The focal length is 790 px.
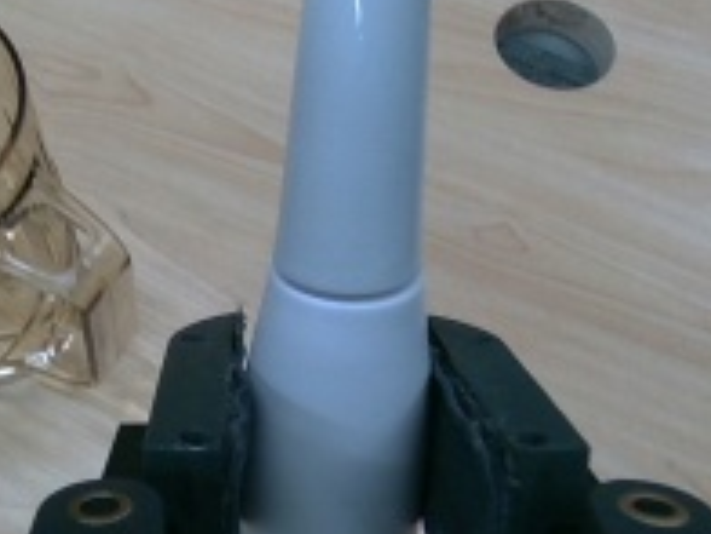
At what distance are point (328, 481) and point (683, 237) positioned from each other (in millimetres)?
256

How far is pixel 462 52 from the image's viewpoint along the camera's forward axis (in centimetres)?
34.1

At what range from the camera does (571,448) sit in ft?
0.247

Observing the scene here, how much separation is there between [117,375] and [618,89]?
0.753 feet

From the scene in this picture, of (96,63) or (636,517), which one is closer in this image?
(636,517)

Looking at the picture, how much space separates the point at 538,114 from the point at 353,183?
0.266 m

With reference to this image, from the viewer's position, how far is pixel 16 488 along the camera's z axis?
0.235m

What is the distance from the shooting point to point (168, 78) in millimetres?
319

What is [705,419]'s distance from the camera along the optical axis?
0.903 feet

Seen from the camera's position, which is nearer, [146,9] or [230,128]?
[230,128]

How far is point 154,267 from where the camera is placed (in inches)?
10.96

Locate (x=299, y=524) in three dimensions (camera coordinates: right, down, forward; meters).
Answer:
(-0.007, 0.030, 0.089)

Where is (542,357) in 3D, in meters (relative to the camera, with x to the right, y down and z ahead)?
(0.063, 0.032, 0.279)

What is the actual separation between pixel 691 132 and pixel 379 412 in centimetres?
28.7

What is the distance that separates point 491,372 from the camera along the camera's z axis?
9.0 centimetres

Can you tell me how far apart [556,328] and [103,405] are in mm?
158

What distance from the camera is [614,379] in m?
0.278

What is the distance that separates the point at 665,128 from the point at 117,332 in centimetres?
22.8

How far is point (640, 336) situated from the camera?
287 millimetres

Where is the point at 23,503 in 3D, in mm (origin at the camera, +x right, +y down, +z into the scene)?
(-104, 74, 233)

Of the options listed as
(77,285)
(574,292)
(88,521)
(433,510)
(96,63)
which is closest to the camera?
(88,521)

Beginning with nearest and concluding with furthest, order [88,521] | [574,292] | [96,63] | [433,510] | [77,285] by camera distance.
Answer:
[88,521], [433,510], [77,285], [574,292], [96,63]
